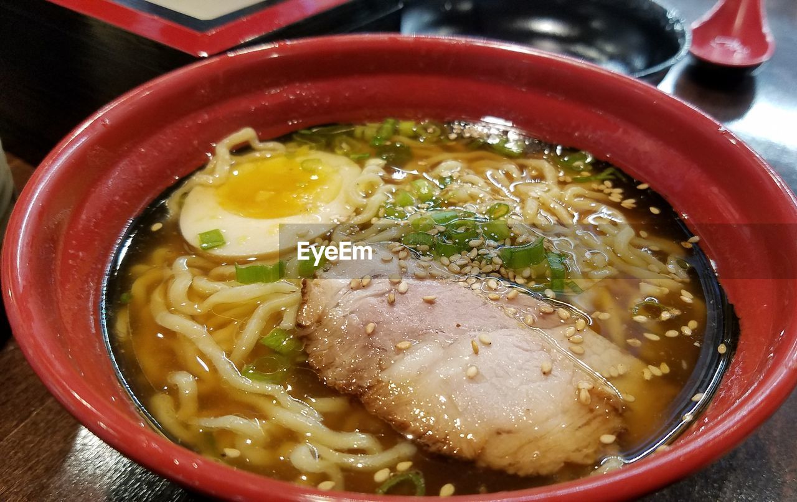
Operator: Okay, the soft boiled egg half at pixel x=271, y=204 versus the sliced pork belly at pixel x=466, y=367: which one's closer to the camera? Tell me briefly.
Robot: The sliced pork belly is in front.
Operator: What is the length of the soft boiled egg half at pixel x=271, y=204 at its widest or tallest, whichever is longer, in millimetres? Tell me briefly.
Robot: 55 mm, roughly.
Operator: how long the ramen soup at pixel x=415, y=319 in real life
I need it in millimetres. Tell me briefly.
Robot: Roughly 154 mm at its longest.
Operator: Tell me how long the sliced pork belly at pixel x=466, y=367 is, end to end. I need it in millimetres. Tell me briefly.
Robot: Approximately 78 mm.
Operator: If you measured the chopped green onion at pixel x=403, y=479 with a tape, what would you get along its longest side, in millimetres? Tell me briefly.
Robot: It's 10 mm long.
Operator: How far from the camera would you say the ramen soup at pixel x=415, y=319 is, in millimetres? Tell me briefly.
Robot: Somewhere near 181 mm.
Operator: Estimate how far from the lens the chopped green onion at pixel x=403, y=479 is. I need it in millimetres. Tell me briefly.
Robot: Roughly 158 mm from the viewpoint.
